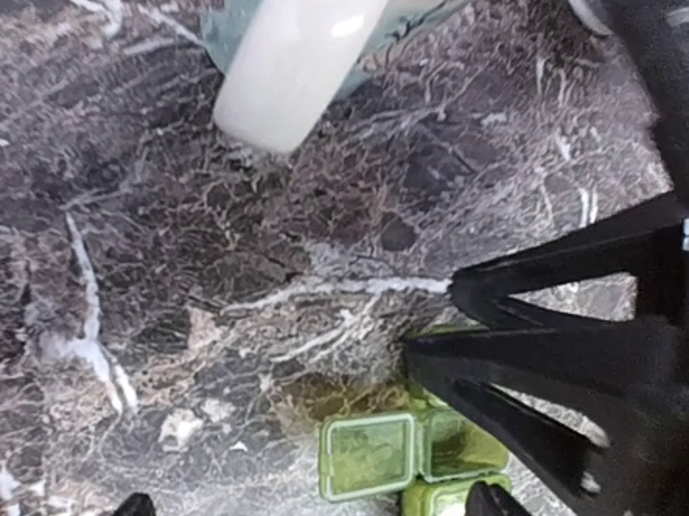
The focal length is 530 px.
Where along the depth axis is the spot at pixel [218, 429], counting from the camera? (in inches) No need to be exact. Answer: About 7 inches
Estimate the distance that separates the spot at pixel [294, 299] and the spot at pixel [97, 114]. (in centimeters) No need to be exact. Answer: About 10 centimeters
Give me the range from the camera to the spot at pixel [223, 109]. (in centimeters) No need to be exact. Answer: About 9 centimeters
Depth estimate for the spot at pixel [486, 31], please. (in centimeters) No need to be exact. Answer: About 25 centimeters
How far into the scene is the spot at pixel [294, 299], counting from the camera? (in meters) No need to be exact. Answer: About 0.19 meters
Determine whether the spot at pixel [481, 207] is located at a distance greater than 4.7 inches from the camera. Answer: Yes
